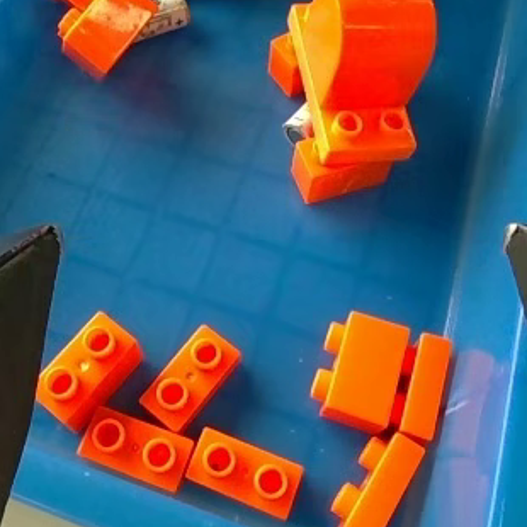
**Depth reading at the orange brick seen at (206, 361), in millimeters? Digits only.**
191

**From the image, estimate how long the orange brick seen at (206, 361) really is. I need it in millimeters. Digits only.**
28

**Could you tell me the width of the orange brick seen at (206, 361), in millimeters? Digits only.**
15

